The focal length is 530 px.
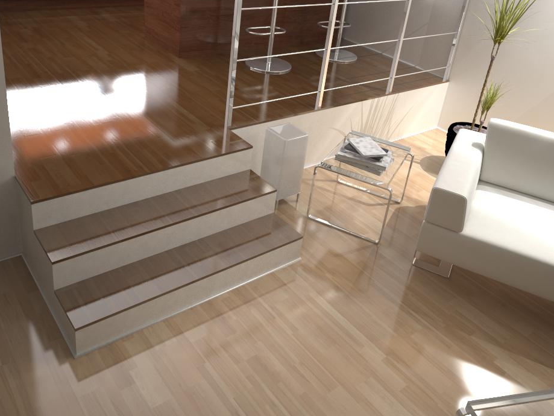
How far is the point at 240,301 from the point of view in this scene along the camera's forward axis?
2618 millimetres

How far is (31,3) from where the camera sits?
15.7ft

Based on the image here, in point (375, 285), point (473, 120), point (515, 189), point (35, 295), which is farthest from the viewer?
point (473, 120)

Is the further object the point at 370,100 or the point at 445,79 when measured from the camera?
the point at 445,79

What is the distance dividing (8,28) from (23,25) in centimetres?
16

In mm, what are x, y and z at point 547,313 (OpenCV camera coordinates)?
(1369, 525, 2817)

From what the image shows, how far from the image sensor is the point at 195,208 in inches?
106

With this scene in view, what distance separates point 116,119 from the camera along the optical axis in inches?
121

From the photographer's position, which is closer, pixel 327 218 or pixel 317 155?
pixel 327 218

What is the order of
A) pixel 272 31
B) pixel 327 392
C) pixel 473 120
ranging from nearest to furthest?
pixel 327 392 → pixel 473 120 → pixel 272 31

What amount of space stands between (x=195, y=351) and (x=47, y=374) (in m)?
0.58

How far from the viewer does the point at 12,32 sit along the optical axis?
165 inches

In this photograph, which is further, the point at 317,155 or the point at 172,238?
the point at 317,155

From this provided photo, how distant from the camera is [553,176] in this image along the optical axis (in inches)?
115

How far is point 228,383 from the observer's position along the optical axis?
224cm

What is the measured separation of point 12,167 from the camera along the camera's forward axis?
2.43 meters

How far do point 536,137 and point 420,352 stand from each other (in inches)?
53.6

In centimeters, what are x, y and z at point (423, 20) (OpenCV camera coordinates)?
(129, -164, 447)

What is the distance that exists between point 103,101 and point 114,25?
1.84 m

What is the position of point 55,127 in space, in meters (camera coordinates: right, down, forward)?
(-1.24, -0.45, 2.90)

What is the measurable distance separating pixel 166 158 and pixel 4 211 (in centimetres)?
80

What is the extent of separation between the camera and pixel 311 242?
307 centimetres

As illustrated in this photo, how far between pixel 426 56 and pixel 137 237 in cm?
323
